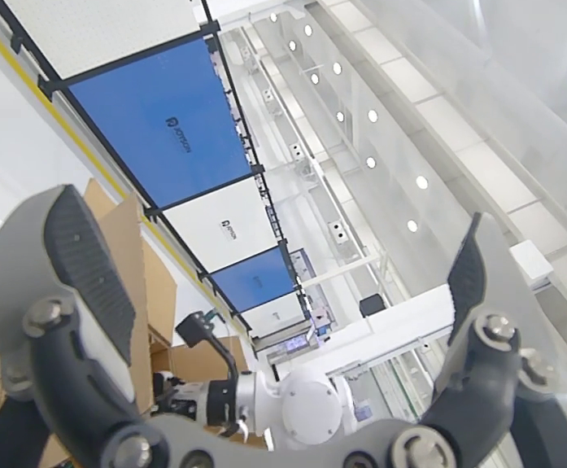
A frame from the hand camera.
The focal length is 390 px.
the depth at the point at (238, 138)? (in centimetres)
325.4 centimetres.

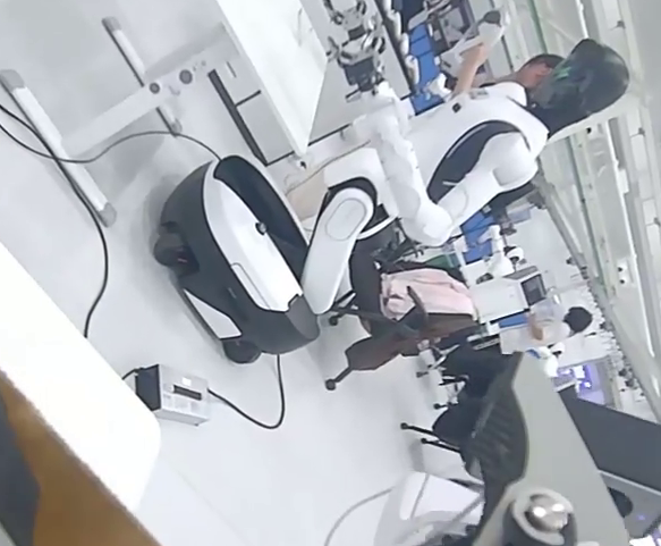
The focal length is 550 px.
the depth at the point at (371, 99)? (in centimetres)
136.0 centimetres.

